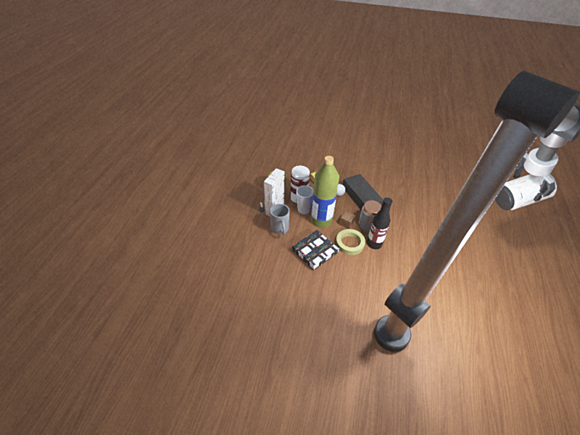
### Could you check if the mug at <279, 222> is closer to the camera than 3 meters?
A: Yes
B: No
A

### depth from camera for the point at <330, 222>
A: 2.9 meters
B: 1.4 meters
B

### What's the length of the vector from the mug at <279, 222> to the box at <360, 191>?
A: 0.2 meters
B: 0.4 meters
B

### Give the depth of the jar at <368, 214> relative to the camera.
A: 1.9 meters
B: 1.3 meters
B

